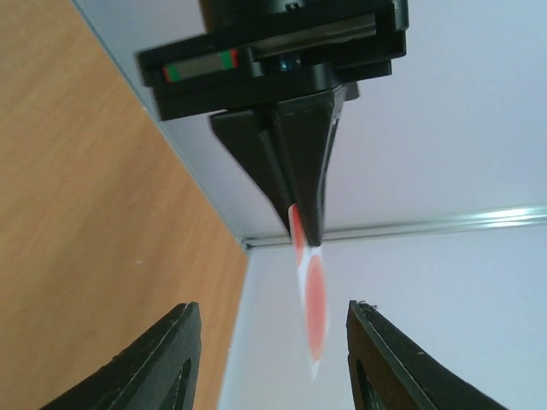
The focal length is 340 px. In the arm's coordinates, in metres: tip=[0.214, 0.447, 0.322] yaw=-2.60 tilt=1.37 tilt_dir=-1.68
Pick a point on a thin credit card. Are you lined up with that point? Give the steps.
Thin credit card: at (310, 272)
Spot straight below the gripper: left of the picture
Error right in the picture ≈ 0.065 m
Error up in the picture ≈ 0.029 m
Picture right, in the arm's axes = (cos(yaw), sin(yaw)) = (cos(-2.60), sin(-2.60)) = (-0.857, -0.516)
Picture up, in the arm's axes = (-sin(yaw), cos(yaw)) = (0.516, -0.857)
Move = error right · picture right + error up · picture up = 0.065 · (-0.857, -0.516) + 0.029 · (0.516, -0.857) = (-0.041, -0.058) m
Target = tip + move = (0.214, 0.447) + (-0.041, -0.058) = (0.173, 0.389) m
Length of the move = √((-0.041)² + (-0.058)²) = 0.071 m
Lined up (within 0.02 m)? 0.071 ≥ 0.02, so no
